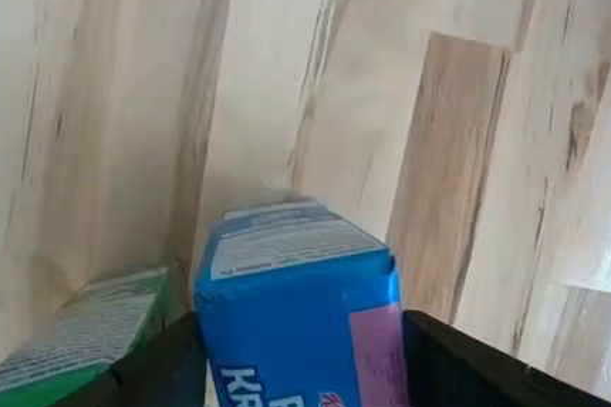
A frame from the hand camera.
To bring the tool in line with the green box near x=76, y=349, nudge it left.
